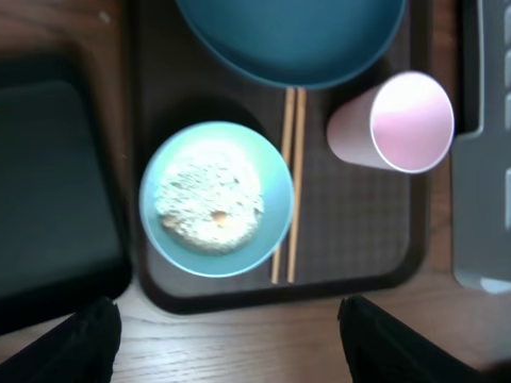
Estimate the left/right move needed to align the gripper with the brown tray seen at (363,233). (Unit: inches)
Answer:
5.6 to the right
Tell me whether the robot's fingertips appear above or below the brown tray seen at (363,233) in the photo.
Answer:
Below
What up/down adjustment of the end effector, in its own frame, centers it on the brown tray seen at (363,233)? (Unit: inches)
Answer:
4.8 down
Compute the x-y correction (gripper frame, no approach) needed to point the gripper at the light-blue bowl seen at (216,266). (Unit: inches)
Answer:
0.3 to the left and 4.3 down
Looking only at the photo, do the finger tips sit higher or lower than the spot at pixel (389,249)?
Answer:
Lower
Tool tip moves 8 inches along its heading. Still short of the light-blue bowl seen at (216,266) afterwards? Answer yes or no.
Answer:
No
